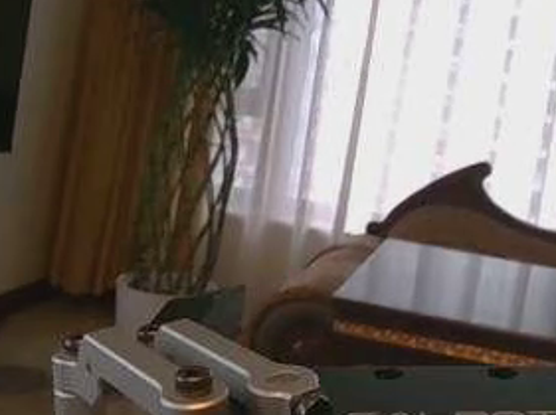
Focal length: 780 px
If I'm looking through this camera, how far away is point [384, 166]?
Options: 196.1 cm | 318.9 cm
318.9 cm
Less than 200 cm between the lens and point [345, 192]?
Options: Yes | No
No
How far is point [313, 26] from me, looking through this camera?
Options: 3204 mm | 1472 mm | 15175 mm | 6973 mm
3204 mm
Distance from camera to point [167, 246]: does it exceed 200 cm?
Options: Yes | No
Yes
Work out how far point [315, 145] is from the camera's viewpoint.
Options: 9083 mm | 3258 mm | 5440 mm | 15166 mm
3258 mm
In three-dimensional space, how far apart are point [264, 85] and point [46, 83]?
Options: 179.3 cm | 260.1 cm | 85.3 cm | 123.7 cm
85.3 cm
